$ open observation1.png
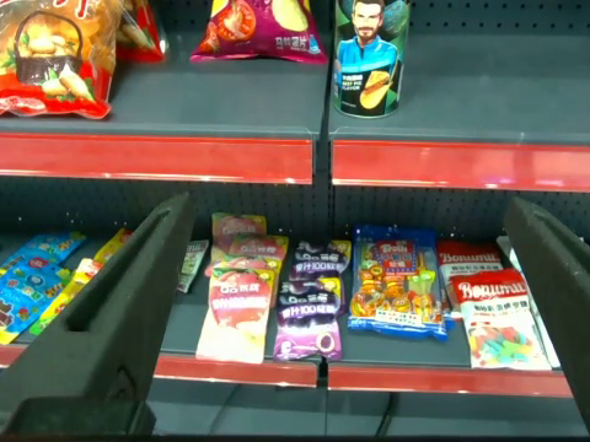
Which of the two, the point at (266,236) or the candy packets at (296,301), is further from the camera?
point at (266,236)
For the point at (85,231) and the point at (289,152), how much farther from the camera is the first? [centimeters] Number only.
54.4
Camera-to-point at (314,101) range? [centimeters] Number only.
42.6
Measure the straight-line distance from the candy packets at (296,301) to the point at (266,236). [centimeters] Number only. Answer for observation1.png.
16.8
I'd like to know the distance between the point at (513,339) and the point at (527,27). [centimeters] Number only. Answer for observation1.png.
47.2
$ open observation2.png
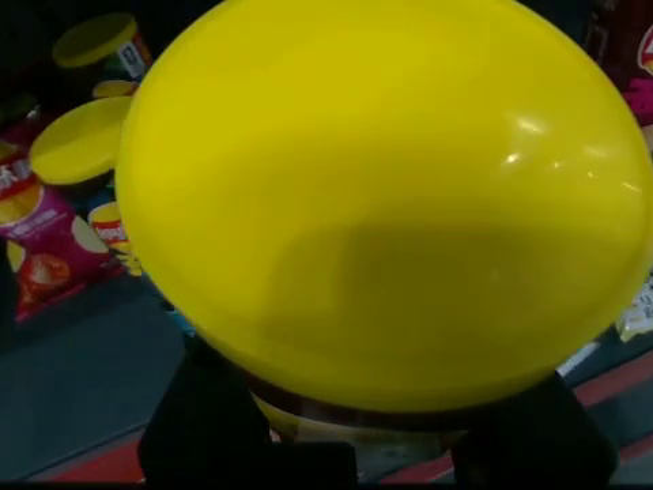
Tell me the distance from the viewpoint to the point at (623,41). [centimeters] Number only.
28.3
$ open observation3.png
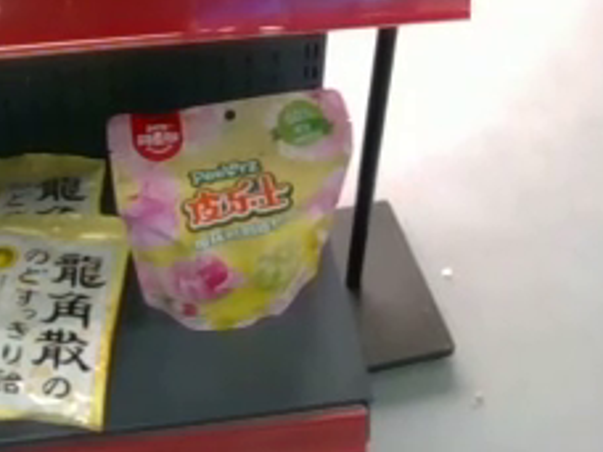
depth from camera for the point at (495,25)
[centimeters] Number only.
183.6
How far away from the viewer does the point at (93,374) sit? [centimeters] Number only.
67.6
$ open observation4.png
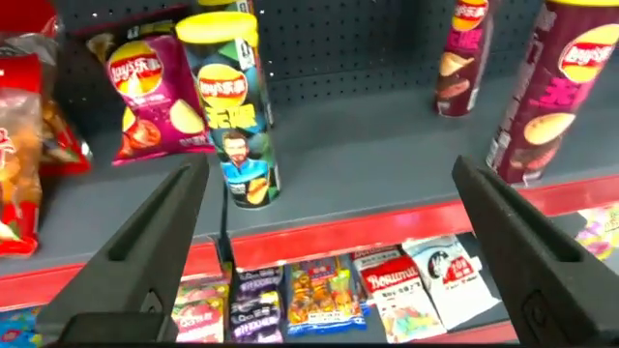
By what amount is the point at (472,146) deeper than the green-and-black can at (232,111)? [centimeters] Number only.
14.6
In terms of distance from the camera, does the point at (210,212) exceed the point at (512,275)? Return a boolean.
True
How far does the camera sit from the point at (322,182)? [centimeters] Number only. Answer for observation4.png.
41.9
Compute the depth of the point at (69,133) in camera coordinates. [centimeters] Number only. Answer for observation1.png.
40.3
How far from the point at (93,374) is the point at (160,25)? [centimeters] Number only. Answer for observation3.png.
39.2
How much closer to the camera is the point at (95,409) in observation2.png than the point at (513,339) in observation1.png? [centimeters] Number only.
24.2
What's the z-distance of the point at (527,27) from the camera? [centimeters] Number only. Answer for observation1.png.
55.6
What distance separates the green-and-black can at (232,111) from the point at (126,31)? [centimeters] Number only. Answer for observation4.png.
28.9
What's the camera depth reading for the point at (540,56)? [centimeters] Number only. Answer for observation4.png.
31.9
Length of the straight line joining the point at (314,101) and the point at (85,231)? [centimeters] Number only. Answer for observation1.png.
69.9
